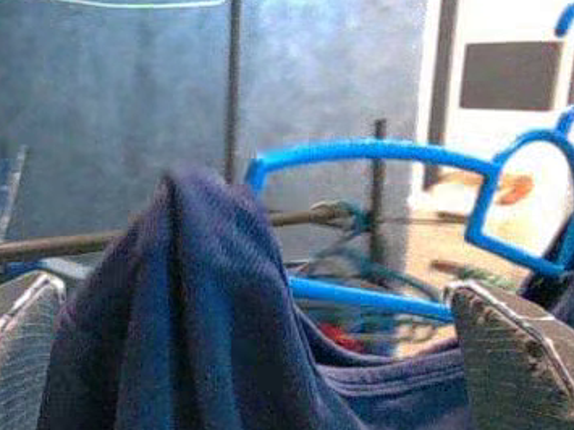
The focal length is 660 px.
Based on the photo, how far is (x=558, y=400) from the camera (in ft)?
0.273

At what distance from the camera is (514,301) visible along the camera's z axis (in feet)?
0.335

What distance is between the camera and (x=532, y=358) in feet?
0.295

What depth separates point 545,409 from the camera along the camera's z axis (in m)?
0.085

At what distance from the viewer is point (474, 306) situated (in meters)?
0.107

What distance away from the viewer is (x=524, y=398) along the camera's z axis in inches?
3.57
